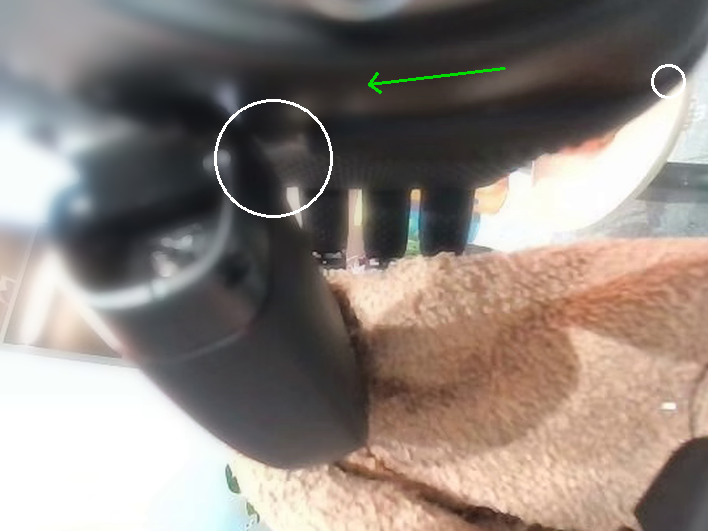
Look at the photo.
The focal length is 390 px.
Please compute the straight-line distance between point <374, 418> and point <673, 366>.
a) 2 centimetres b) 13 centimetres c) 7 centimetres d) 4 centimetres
c)
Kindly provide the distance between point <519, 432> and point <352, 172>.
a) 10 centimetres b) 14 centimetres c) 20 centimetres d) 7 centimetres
d)
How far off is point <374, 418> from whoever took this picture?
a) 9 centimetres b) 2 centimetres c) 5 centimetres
a)
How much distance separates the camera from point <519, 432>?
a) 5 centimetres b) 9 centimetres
b)
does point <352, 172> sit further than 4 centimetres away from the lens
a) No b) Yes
b)
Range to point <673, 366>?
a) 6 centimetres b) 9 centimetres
b)
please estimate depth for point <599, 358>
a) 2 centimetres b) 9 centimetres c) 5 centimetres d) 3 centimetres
b)
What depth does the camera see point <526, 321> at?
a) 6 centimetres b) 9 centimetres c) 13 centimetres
b)
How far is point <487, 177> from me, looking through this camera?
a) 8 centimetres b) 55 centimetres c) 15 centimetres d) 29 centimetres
a)
